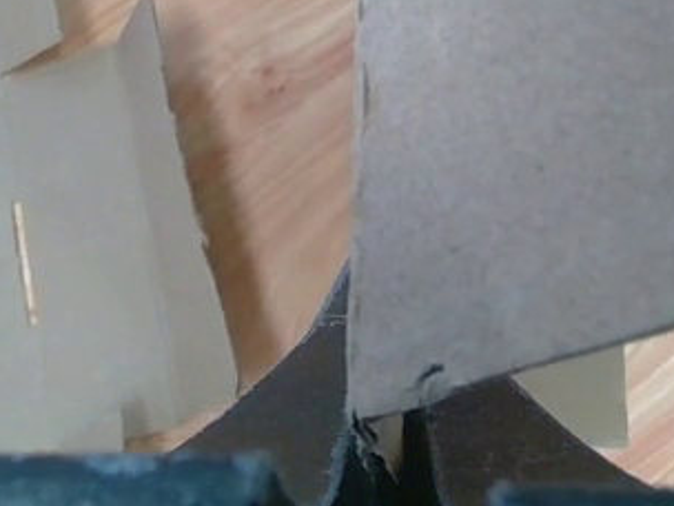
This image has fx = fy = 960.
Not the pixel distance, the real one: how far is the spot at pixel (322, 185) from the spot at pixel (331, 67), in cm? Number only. 5.7
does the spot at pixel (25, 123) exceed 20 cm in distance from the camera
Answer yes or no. Yes
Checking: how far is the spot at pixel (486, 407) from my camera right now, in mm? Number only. 89
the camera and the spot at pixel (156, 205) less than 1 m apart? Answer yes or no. Yes
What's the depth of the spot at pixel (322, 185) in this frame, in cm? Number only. 44.1
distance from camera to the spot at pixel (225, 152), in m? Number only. 0.450
